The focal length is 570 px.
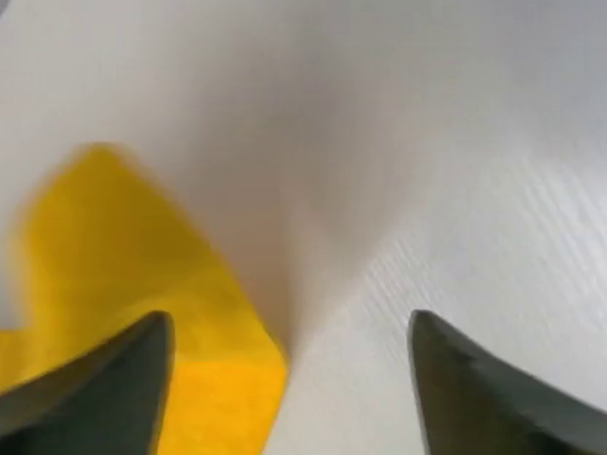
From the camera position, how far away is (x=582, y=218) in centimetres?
19.3

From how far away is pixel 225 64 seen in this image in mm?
246

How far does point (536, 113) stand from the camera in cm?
18.8

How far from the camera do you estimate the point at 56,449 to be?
0.251 feet

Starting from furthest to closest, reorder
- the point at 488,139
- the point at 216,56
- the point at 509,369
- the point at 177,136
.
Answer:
the point at 177,136 → the point at 216,56 → the point at 488,139 → the point at 509,369

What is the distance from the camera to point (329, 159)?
238 mm

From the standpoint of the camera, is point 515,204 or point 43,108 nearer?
point 515,204

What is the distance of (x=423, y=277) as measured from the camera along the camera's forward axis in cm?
23.6

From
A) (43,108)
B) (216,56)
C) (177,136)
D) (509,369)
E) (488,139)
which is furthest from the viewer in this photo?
(43,108)

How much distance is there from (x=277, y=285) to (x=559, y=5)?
0.172 m

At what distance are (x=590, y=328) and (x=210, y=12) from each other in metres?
0.194

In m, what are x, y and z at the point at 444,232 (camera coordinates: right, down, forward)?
(0.055, 0.002, 0.223)

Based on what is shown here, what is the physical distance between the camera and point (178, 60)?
0.851 ft

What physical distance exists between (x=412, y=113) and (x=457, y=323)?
0.292ft

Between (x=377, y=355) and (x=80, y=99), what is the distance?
203 mm

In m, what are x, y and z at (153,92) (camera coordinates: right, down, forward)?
(-0.072, -0.065, 0.275)

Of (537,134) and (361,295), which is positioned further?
(361,295)

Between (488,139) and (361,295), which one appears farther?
(361,295)

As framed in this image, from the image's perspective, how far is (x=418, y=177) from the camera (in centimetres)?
22.0

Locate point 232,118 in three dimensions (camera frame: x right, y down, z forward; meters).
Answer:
(-0.032, -0.048, 0.256)

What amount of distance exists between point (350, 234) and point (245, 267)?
6.8cm

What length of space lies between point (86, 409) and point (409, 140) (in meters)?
0.160

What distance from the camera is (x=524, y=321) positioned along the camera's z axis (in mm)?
220
